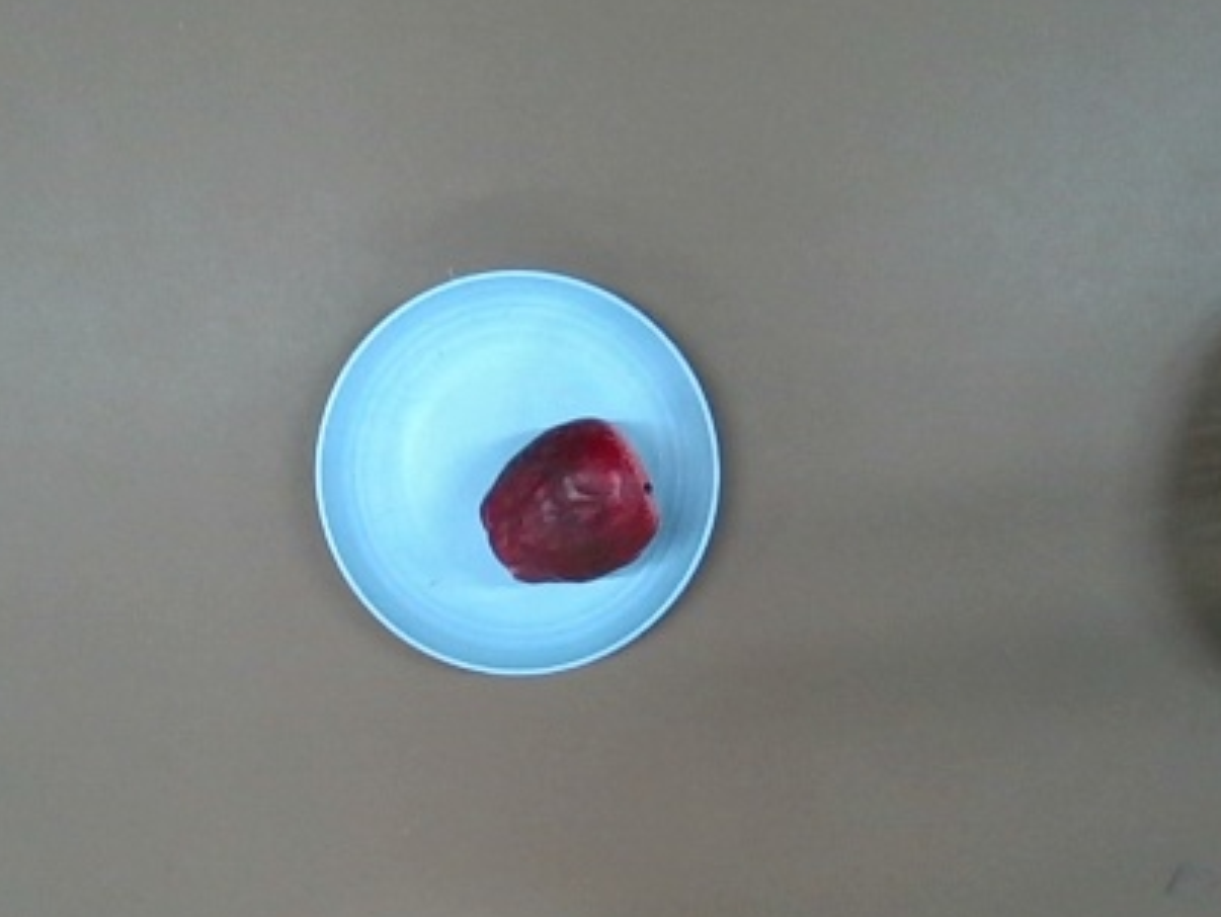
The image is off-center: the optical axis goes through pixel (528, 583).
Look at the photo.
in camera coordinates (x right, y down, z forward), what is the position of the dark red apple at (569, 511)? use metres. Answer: (0.019, -0.034, 0.547)
